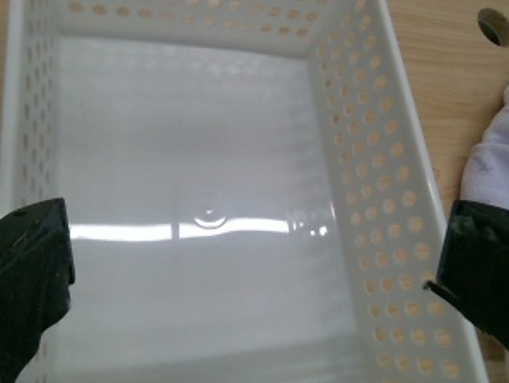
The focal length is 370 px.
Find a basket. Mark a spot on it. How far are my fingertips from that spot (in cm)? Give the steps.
Where the fingertips would meet: at (248, 230), depth ≈ 11.4 cm
Basket: at (210, 117), depth ≈ 26.8 cm
Forward = object depth − fingertip depth = 26.8 − 11.4 = 15.4 cm
Right of the fingertips ≈ -1.4 cm
Down from the fingertips ≈ -7.1 cm
Straight-line distance = √(forward² + right² + down²) = √(15.4² + (-1.4)² + (-7.1)²) = 17.0 cm
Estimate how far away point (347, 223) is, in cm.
25.9
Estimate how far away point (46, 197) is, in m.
0.201
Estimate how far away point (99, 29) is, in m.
0.258
